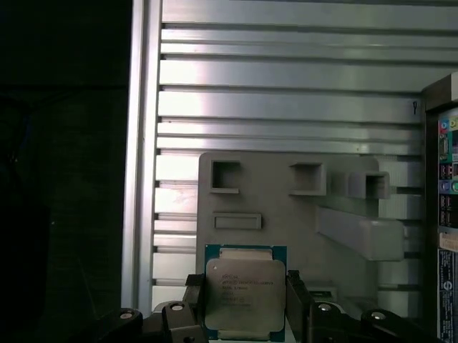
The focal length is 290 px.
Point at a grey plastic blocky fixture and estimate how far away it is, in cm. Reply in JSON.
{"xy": [376, 239], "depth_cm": 20.0}
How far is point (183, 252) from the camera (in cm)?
34.6
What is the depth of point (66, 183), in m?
1.20
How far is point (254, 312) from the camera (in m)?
0.15
